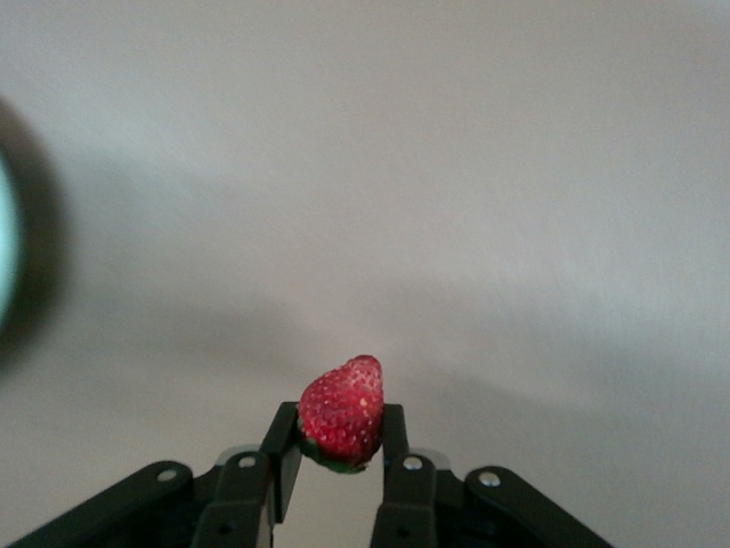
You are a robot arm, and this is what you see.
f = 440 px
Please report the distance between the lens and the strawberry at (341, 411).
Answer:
13.8 centimeters, roughly.
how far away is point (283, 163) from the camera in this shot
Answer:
Point (283, 163) sits about 24.0 centimeters away.
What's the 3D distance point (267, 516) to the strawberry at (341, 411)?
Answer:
~4.0 centimeters
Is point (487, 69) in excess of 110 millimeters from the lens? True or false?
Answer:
true
